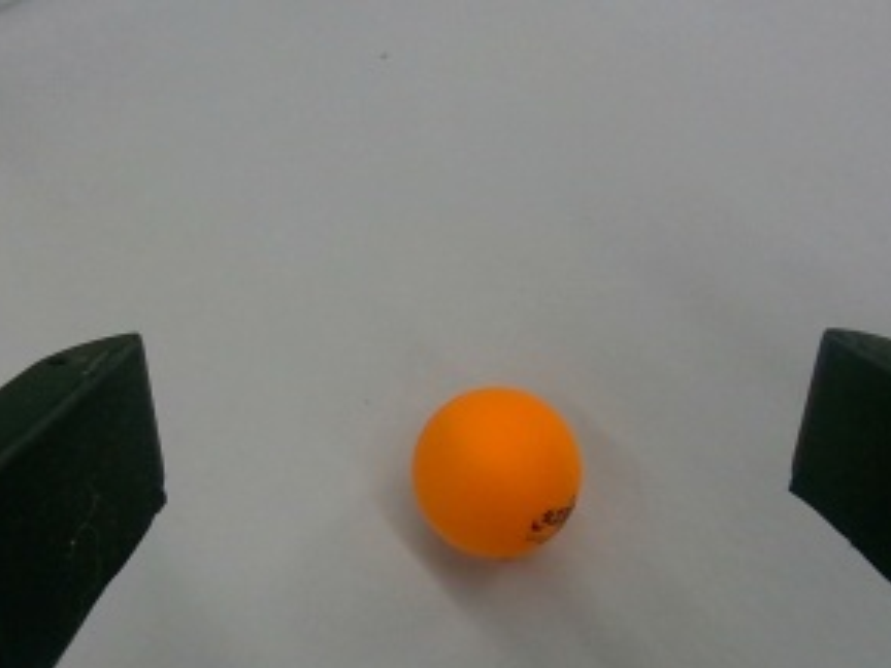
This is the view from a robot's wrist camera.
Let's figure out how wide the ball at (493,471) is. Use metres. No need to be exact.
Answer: 0.04 m
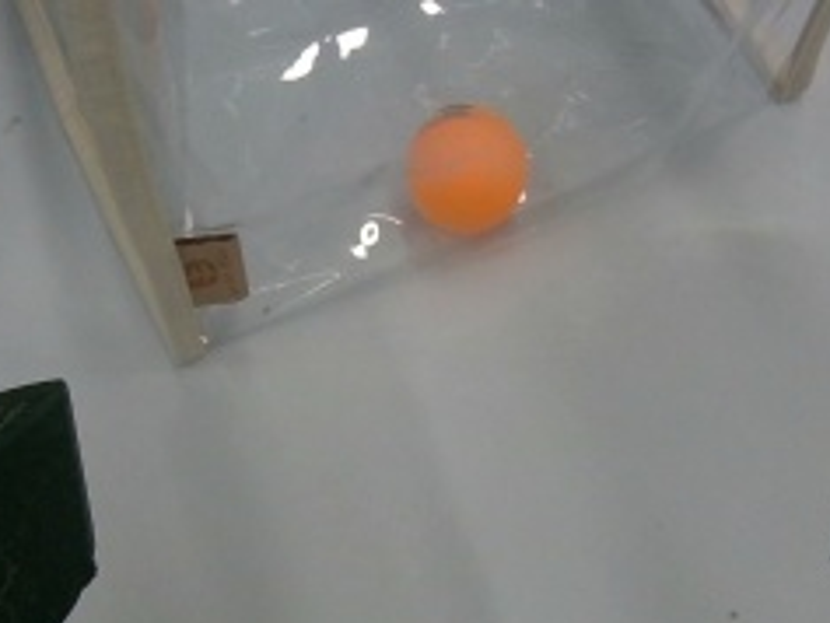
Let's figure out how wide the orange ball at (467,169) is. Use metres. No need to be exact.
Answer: 0.04 m
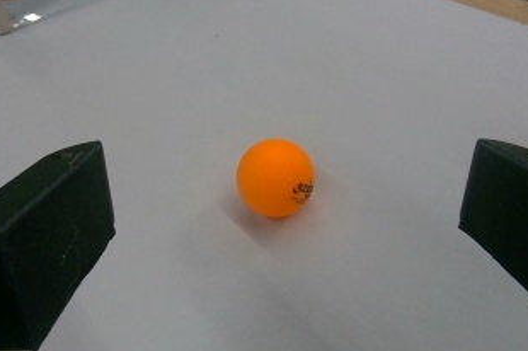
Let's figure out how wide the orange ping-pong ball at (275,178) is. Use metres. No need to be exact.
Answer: 0.04 m
